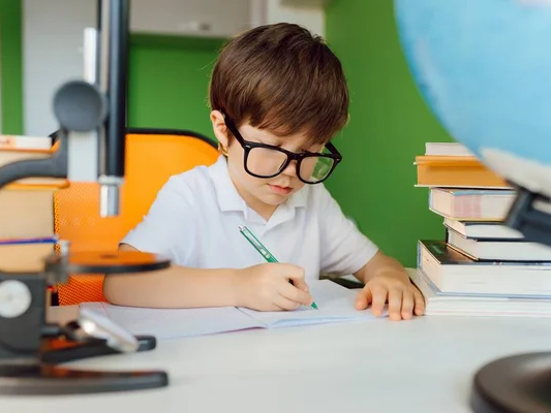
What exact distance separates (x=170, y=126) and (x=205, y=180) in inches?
92.1

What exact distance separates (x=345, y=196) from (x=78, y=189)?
107 centimetres

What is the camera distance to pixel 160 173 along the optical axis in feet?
3.57

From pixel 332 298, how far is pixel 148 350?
300mm

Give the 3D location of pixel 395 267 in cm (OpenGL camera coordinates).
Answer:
(18, -9, -91)

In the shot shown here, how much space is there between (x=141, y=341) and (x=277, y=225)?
1.82ft

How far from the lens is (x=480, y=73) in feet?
1.12

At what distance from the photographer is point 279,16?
7.19 ft

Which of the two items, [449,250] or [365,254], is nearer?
[449,250]

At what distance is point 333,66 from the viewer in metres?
0.99

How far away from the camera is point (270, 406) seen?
0.40m

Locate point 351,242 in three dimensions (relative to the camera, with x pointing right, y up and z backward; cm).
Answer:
(14, -6, -110)

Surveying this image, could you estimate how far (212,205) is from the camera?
1031 millimetres

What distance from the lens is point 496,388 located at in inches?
15.6

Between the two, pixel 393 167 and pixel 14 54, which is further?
pixel 14 54

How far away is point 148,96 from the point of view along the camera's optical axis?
328 cm

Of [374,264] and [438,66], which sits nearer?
[438,66]

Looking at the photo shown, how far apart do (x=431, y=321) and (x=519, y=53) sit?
15.8 inches

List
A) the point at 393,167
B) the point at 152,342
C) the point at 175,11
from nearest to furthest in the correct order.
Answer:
the point at 152,342 → the point at 393,167 → the point at 175,11

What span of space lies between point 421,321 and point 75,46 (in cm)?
283

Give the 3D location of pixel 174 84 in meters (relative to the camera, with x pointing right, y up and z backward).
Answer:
(-0.55, 0.67, -3.30)

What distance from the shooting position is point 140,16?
9.38 feet

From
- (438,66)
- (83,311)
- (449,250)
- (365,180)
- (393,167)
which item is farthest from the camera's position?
(365,180)
